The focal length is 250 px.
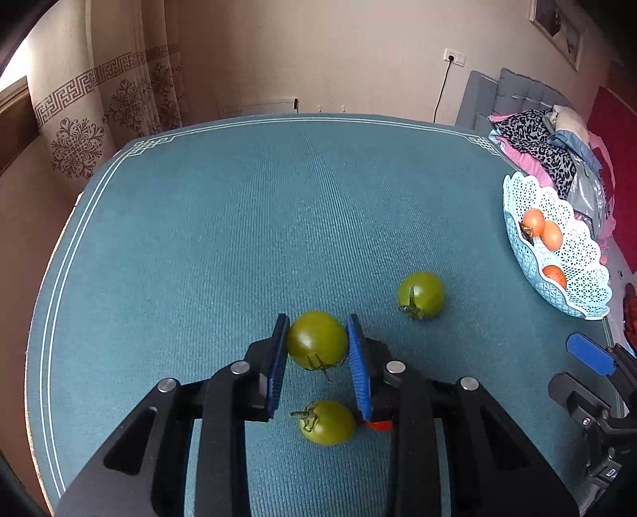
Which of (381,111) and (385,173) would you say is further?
(381,111)

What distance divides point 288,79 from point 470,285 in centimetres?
130.6

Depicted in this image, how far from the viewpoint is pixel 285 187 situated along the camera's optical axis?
24.2 centimetres

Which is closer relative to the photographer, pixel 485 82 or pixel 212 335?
pixel 212 335

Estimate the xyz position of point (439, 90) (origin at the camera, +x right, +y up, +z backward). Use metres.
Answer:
(0.790, 1.093, -1.141)

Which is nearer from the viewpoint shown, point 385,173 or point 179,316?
point 179,316

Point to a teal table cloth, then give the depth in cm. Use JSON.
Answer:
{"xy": [238, 219], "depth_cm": 21.0}

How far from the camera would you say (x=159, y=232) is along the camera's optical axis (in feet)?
0.634

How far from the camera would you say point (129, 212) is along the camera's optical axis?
203mm

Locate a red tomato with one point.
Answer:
(378, 424)

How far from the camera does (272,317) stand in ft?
0.536

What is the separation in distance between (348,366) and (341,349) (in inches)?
1.87

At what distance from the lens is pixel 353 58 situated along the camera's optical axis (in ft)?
3.162

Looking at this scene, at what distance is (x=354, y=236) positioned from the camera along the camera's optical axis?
21.2cm

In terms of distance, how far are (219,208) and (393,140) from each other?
281mm

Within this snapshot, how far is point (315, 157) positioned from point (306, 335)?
0.775ft

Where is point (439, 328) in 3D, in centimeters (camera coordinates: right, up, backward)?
(9.6, -5.2, -16.8)

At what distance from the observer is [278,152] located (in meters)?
0.282

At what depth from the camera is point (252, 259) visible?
0.188m

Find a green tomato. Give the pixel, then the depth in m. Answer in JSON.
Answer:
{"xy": [316, 339], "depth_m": 0.106}
